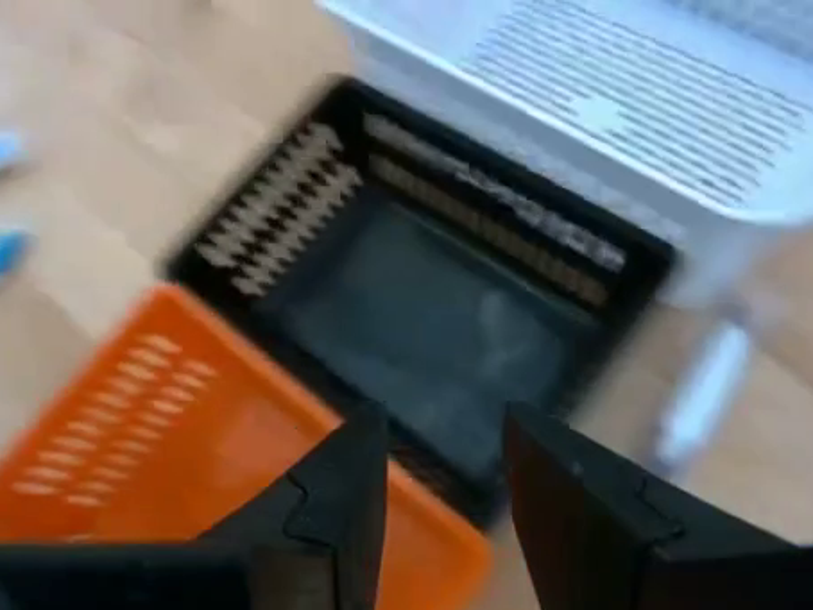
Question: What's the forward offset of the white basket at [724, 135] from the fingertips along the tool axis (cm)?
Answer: Approximately 16.4 cm.

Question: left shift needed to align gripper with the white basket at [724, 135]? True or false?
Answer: False.

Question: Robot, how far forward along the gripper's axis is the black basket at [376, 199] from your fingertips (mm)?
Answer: 178 mm along the approach axis.

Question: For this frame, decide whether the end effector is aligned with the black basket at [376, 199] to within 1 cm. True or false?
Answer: False.

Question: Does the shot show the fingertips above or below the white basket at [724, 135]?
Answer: The fingertips appear below the white basket at [724, 135] in the shot.

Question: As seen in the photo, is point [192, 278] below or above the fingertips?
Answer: In the photo, point [192, 278] is above the fingertips.

